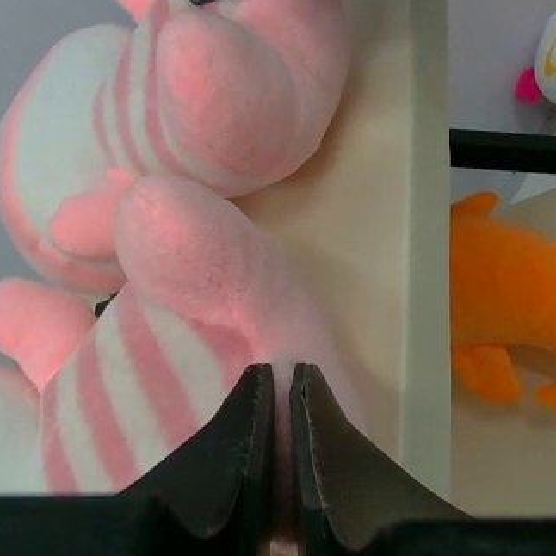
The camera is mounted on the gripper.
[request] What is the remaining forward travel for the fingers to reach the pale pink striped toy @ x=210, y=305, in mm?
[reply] 25 millimetres
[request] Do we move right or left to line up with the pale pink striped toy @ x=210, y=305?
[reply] left
